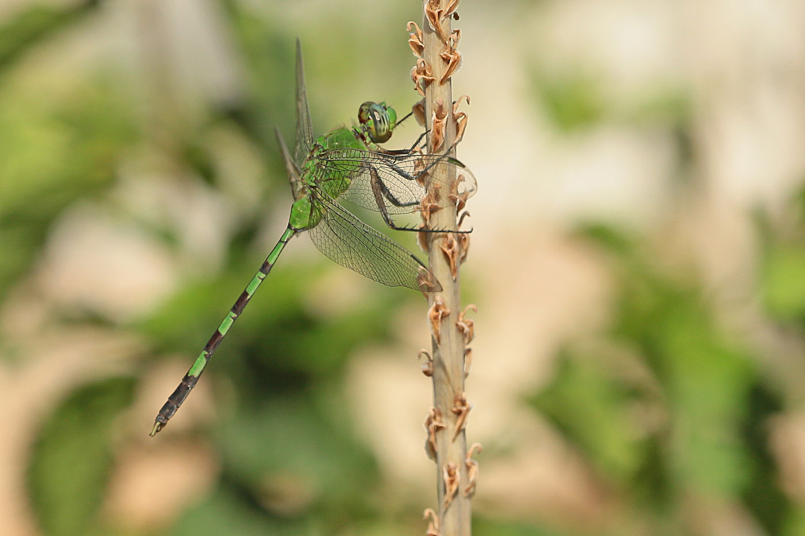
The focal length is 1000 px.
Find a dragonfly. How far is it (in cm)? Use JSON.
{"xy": [333, 223], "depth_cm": 15.4}
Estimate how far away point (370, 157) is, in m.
0.143
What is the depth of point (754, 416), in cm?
20.7
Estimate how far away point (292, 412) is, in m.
0.210
